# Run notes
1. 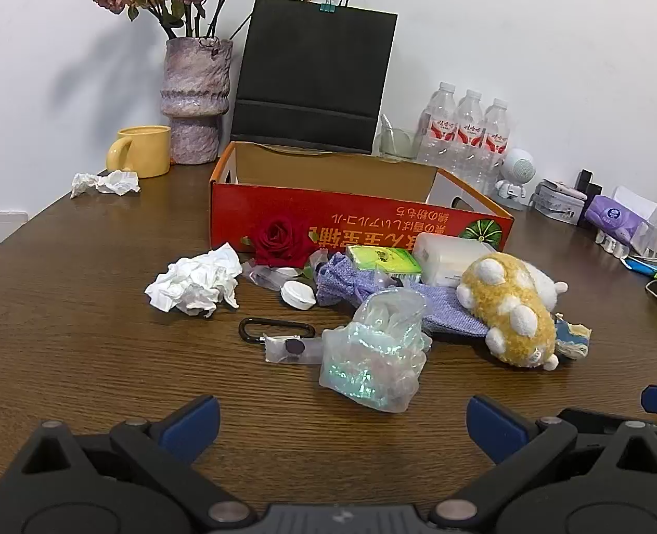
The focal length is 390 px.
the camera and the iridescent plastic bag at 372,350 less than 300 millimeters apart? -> Yes.
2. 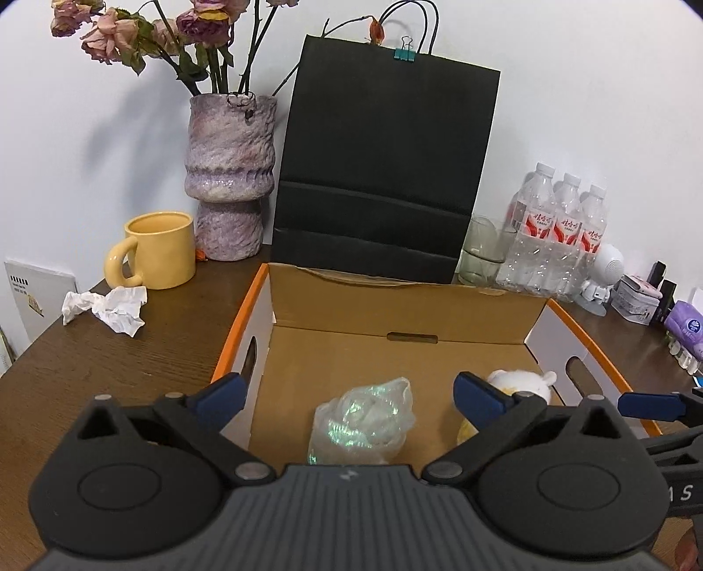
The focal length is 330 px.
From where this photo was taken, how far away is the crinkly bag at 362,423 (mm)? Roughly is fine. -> 186
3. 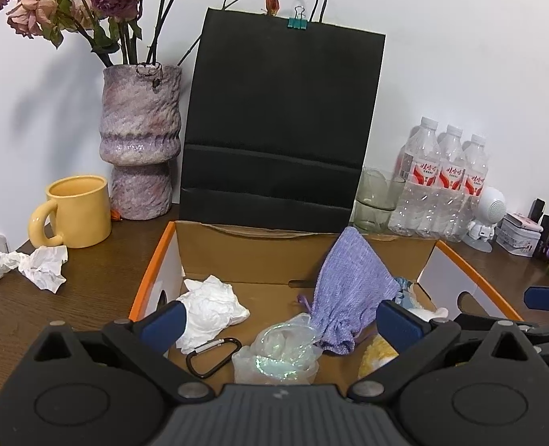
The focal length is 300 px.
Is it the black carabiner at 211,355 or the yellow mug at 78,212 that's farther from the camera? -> yellow mug
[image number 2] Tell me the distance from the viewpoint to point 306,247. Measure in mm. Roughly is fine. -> 434
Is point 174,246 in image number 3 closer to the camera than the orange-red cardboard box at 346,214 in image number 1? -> Yes.
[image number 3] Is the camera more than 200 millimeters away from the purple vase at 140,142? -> Yes.
